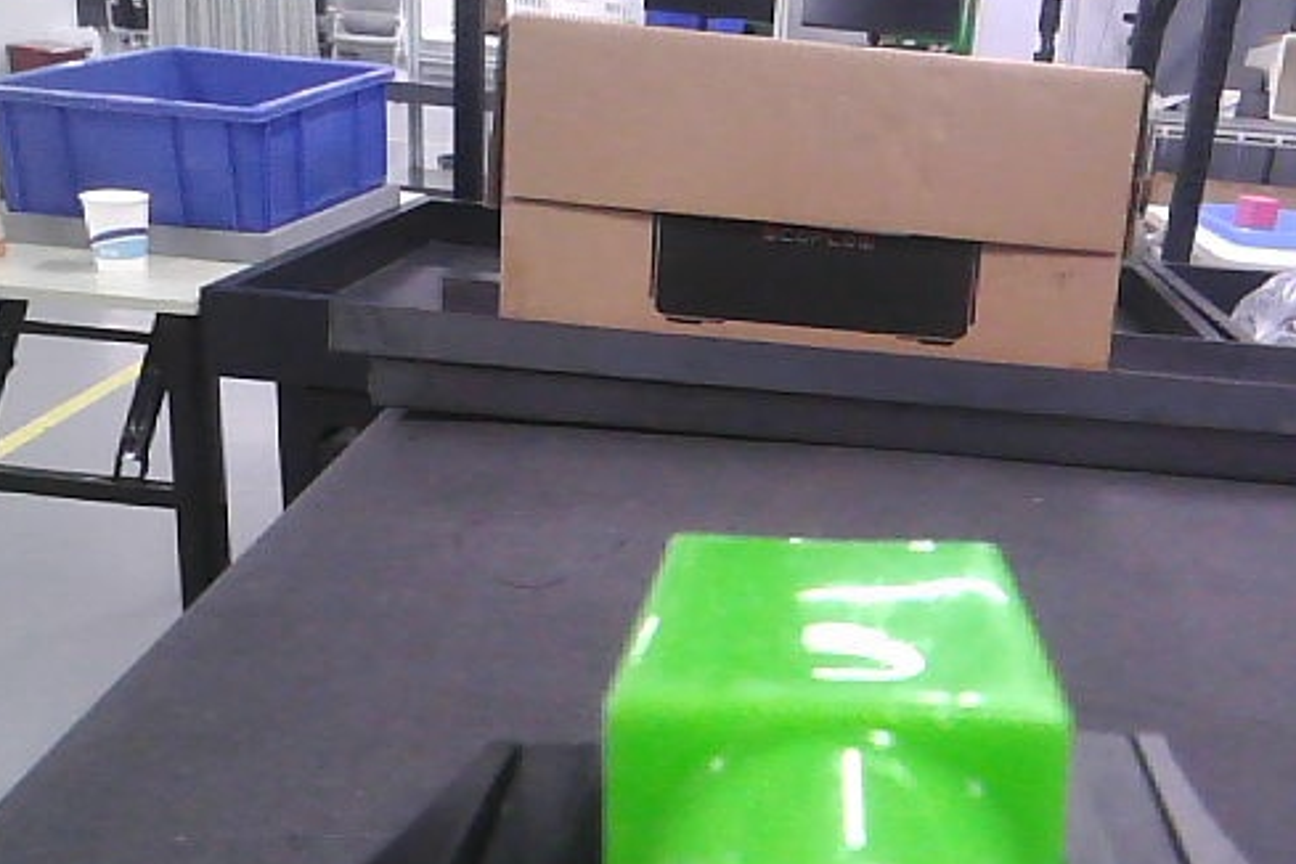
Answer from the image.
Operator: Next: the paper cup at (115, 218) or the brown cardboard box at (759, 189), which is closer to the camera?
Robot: The brown cardboard box.
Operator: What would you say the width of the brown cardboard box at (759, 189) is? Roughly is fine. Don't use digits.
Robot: Two hundred ten millimetres.
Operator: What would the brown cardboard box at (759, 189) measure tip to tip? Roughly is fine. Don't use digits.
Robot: Four hundred forty-six millimetres.
